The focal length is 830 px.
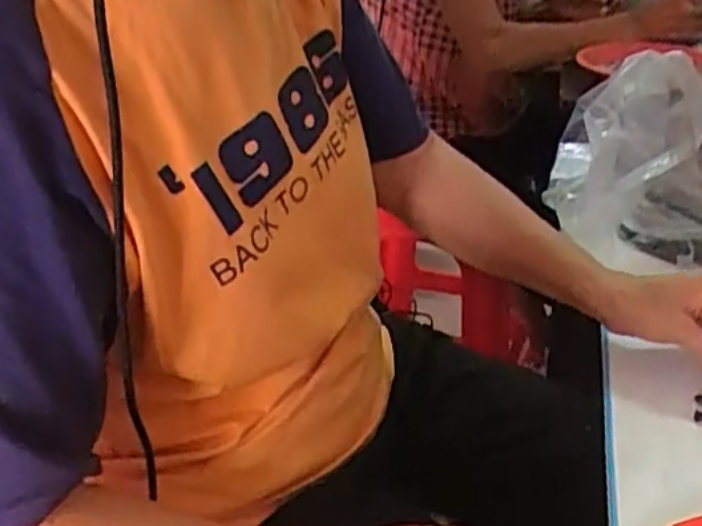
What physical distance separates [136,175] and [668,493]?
0.409 meters

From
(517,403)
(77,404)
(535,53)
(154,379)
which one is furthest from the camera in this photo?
(535,53)

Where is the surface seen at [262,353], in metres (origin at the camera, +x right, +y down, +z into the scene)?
(-0.064, 0.066, 0.605)

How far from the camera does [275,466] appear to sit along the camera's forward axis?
2.078ft

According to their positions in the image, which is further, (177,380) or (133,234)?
(177,380)

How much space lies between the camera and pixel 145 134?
50.7 centimetres

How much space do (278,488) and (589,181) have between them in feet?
1.399

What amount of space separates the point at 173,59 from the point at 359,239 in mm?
207

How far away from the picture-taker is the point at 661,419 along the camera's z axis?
0.604 meters

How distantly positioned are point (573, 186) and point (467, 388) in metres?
0.246

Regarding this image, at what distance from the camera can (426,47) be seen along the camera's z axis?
118.2 centimetres

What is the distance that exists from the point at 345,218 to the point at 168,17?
0.205 metres

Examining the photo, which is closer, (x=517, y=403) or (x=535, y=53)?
(x=517, y=403)

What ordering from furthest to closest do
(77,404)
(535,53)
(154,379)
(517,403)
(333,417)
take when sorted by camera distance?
(535,53)
(517,403)
(333,417)
(154,379)
(77,404)

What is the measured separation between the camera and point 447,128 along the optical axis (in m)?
1.250

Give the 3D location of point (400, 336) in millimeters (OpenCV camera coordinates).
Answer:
(52, 77, 860)

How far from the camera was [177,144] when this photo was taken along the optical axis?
0.508 meters

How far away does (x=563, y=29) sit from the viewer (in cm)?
108.9

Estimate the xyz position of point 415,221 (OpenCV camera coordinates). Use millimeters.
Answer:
(58, -38, 745)

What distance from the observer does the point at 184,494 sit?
610mm

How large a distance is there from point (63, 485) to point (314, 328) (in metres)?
0.208

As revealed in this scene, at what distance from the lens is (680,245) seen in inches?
30.89

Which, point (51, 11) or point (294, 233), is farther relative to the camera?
point (294, 233)
